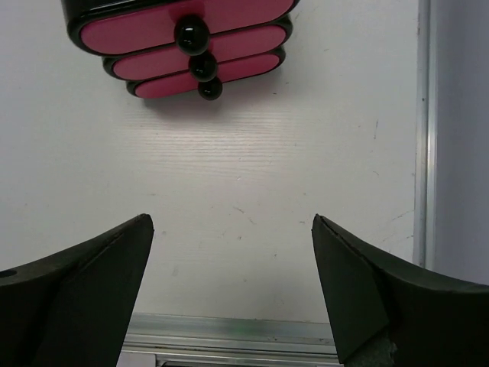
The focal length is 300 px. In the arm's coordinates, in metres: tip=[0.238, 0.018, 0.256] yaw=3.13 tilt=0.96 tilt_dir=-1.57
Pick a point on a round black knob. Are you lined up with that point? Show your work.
Round black knob: at (191, 34)
Spot straight below the gripper: (243, 214)
Error right in the image ≈ -0.040 m
Error up in the image ≈ 0.148 m
Image right, in the arm's axes = (cos(yaw), sin(yaw)) = (cos(3.13), sin(3.13)) = (-1.000, 0.012)
Image up, in the arm's axes = (-sin(yaw), cos(yaw)) = (-0.012, -1.000)
Move = error right × image right + error up × image up = -0.040 × (-1.000, 0.012) + 0.148 × (-0.012, -1.000) = (0.038, -0.148) m
Goal = tip + move = (0.238, 0.018) + (0.038, -0.148) = (0.276, -0.130) m
Distance to move = √(0.038² + (-0.148)²) = 0.153 m
Lined up (within 0.02 m)? 0.153 ≥ 0.02, so no
